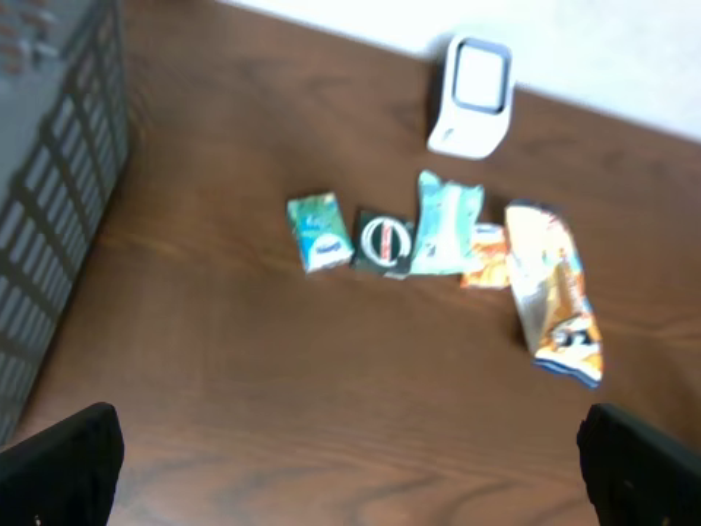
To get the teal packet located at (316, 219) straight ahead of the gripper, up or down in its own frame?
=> Down
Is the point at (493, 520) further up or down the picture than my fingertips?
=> Down
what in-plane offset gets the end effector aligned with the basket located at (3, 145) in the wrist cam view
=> Left 153 mm / up 27 mm
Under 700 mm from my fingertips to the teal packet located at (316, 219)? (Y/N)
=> Y
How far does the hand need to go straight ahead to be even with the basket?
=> About 141 mm
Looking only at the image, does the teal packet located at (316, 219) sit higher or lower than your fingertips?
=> Higher
